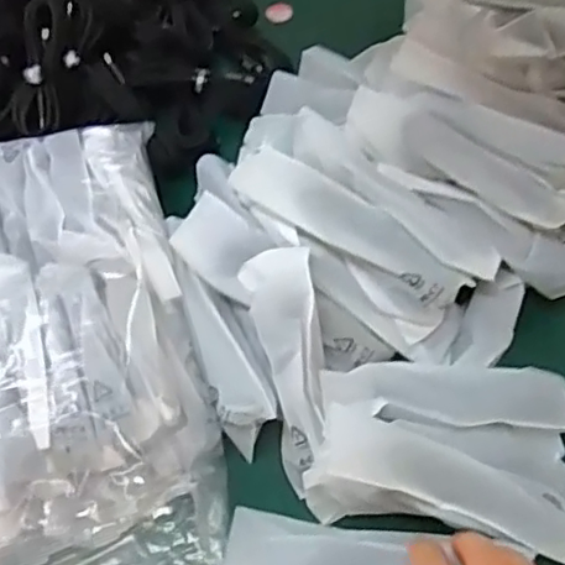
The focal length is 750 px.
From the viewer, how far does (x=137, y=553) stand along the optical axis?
0.41 meters

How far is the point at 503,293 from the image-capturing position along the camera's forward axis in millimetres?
464

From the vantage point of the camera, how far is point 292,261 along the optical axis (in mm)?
441

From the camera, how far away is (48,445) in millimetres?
373

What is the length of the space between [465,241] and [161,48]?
0.31 m

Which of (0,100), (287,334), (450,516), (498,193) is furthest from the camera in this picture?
(0,100)

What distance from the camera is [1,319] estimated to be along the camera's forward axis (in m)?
0.42

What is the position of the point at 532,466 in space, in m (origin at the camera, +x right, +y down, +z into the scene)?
(0.138, 0.102, 0.405)

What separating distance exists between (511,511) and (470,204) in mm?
189

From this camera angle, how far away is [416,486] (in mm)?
376

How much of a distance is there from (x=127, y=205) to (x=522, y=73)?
26.5cm

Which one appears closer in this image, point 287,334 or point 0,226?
point 287,334

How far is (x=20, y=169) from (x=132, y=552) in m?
0.26

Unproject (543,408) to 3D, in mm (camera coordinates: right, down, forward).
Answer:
(151, 73, 427)

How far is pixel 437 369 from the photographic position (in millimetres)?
441

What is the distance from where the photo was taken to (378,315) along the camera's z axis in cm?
45.7

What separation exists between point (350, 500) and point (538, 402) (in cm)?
12.5

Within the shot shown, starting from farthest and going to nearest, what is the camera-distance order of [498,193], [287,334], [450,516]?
[498,193], [287,334], [450,516]

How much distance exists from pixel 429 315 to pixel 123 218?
19.6 centimetres

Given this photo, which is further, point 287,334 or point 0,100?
point 0,100

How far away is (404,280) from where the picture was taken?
1.449ft

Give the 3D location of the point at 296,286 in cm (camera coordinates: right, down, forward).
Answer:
(0.8, 0.2, 42.8)

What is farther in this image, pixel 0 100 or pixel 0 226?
pixel 0 100
